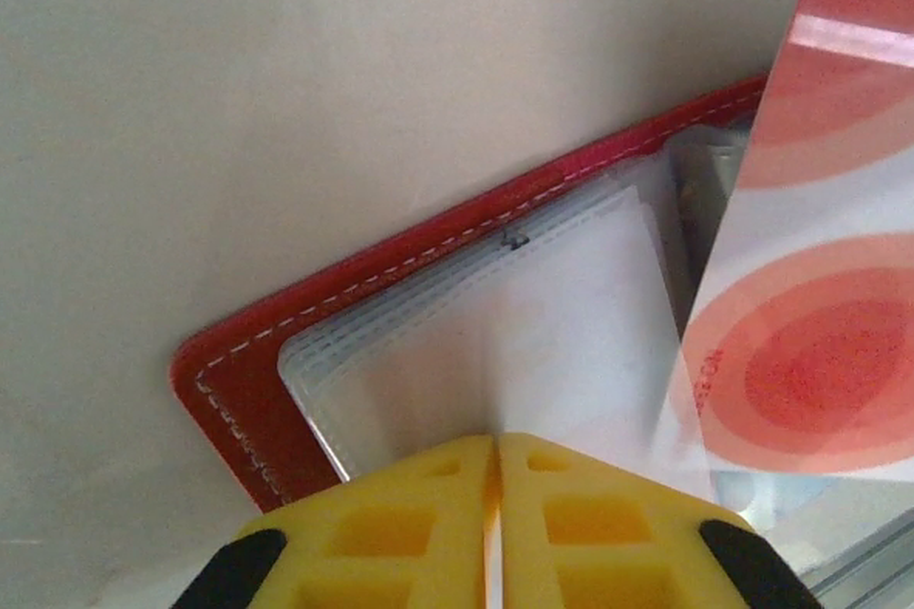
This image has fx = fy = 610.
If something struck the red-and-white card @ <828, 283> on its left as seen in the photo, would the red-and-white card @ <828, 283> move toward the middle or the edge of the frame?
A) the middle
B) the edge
B)
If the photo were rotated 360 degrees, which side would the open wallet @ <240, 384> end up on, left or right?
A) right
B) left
B)
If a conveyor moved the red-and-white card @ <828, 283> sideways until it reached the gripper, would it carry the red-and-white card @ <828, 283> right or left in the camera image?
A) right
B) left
B)
